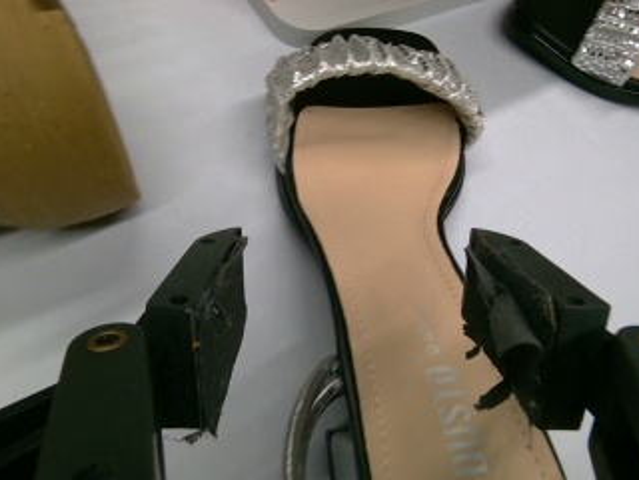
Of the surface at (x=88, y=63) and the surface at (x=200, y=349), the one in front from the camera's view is the surface at (x=200, y=349).
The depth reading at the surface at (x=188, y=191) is 18.4 cm.
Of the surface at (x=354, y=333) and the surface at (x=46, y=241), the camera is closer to the surface at (x=354, y=333).
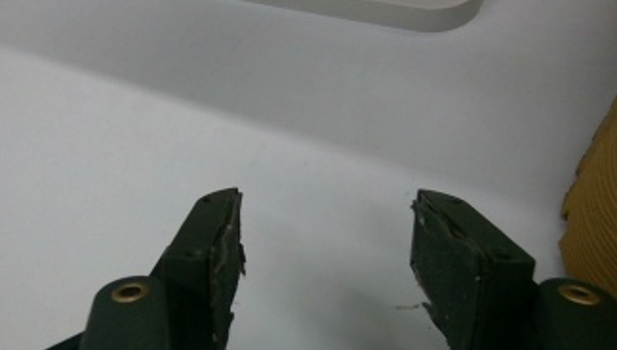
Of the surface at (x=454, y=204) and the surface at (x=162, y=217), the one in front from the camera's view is the surface at (x=454, y=204).
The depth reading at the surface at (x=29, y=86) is 21.3 cm.
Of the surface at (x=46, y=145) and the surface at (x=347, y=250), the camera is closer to the surface at (x=347, y=250).
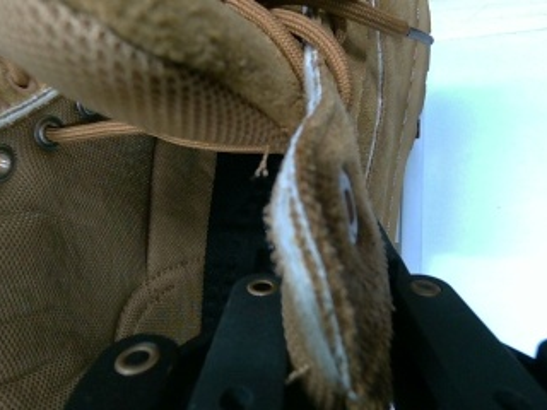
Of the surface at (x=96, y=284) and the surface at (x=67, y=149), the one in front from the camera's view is the surface at (x=67, y=149).
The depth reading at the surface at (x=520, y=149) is 30.4 cm.
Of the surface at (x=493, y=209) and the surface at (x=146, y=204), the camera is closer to the surface at (x=146, y=204).
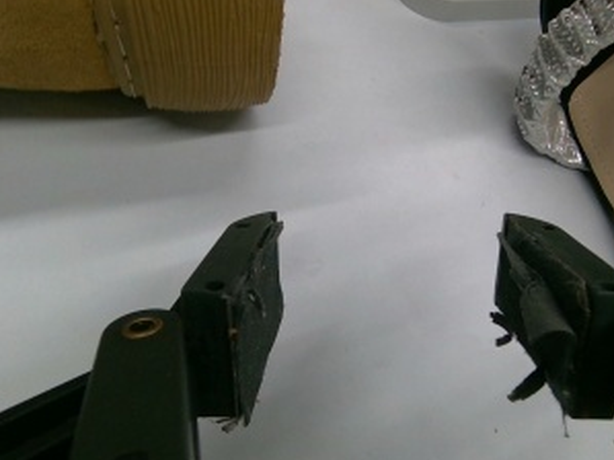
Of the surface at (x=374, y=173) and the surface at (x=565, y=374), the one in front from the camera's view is the surface at (x=565, y=374).
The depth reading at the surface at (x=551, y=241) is 8.3 cm.
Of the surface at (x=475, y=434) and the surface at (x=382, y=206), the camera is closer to the surface at (x=475, y=434).
